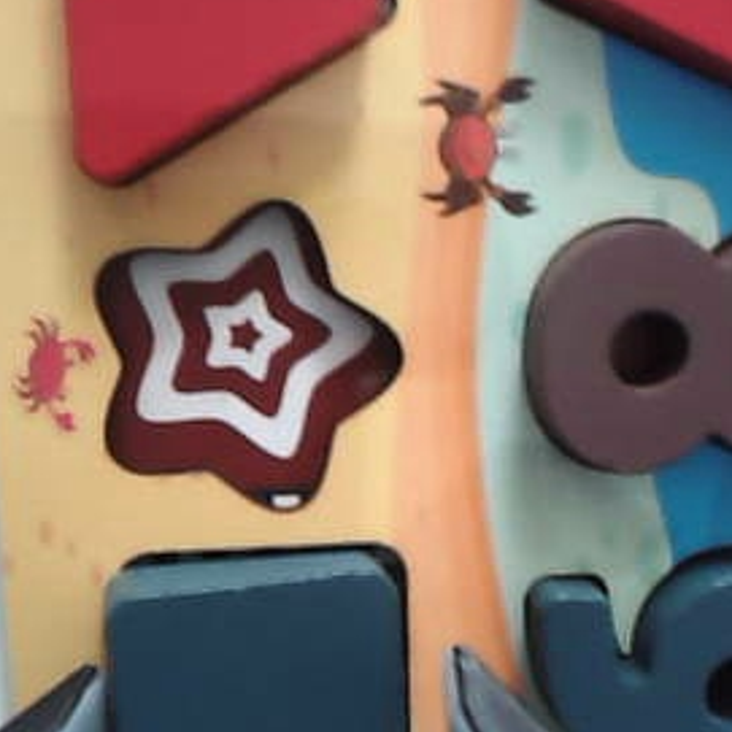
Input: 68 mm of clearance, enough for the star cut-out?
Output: yes
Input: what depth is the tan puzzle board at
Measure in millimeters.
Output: 141
